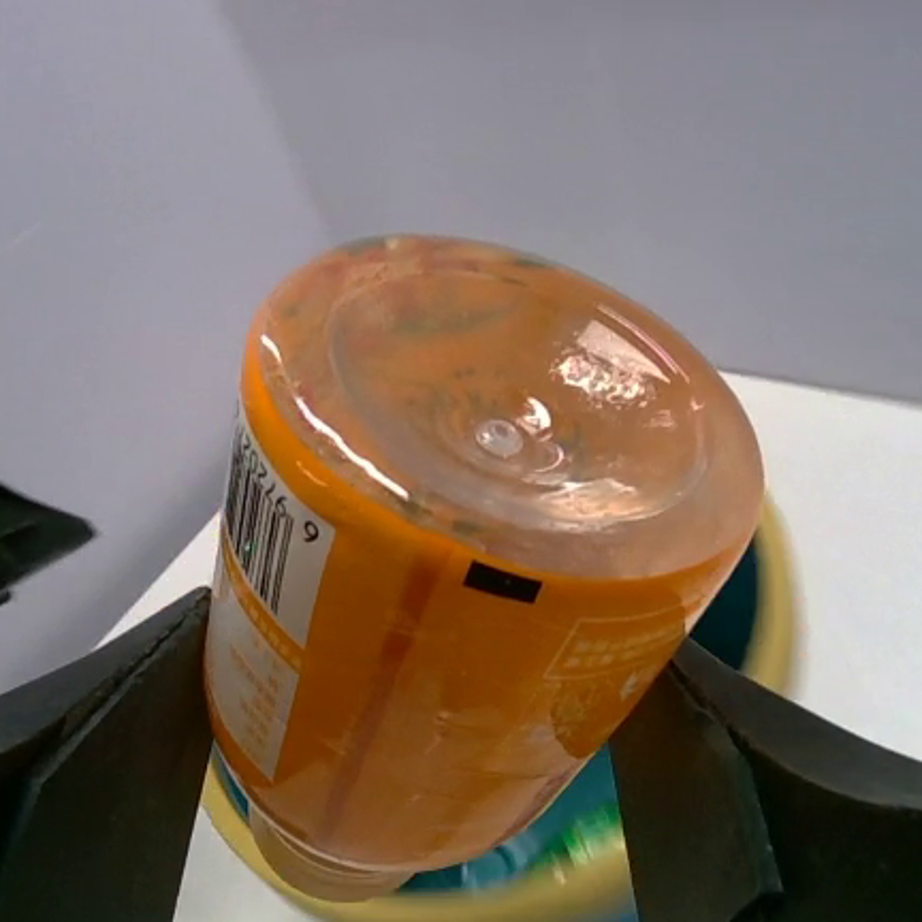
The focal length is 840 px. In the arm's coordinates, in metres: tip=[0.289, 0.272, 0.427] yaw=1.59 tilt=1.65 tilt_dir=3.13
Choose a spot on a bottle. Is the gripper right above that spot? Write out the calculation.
Bottle: pixel (451, 568)
Where the gripper would land: (577, 867)
Gap right in the picture ≈ 0.026 m (measured in the arm's xy plane; from this camera angle, the point appears left of the landing spot)
Gap up in the picture ≈ -0.043 m (measured in the arm's xy plane; from this camera angle, the point appears above the landing spot)
Picture right, in the arm's axes = (cos(yaw), sin(yaw)) = (cos(1.59), sin(1.59)) = (-0.019, 1.000)
Picture up, in the arm's axes = (-sin(yaw), cos(yaw)) = (-1.000, -0.019)
Move = gap right * picture right + gap up * picture up = 0.026 * (-0.019, 1.000) + (-0.043) * (-1.000, -0.019) = (0.043, 0.027) m
New position = tip + move = (0.289, 0.272) + (0.043, 0.027) = (0.332, 0.299) m
Distance to move = sqrt(0.043^2 + 0.027^2) = 0.051 m
Lined up (within 0.02 m)? 0.051 >= 0.02, so no
